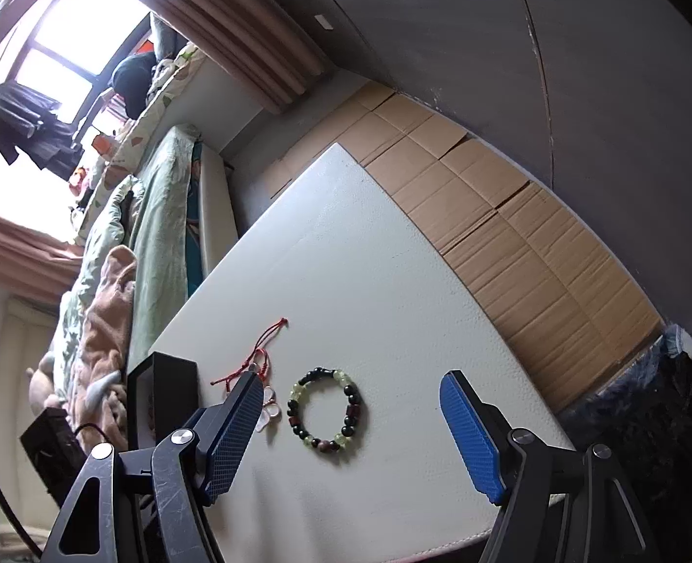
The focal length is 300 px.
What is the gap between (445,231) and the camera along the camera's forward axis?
69.7 cm

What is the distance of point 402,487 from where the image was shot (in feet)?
0.49

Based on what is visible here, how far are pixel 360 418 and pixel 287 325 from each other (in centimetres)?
10.6

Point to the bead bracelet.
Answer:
[327, 413]

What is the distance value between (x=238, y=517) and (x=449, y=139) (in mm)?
963

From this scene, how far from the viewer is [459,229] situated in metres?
0.68

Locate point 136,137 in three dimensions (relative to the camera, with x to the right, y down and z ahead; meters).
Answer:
(-1.173, -0.830, 1.245)

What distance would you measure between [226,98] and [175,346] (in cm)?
153.5

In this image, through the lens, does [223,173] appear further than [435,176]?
Yes

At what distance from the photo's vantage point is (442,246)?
0.69m

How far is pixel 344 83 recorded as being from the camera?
127.3 cm

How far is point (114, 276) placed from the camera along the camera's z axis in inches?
23.55

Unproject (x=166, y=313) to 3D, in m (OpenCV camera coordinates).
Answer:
(-0.361, 0.061, 0.525)

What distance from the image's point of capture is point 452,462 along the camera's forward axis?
0.14 metres

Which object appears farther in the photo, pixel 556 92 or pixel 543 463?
pixel 556 92

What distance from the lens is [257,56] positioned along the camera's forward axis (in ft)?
3.73

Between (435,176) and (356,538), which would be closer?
(356,538)

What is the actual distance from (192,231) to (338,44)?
102.8 cm
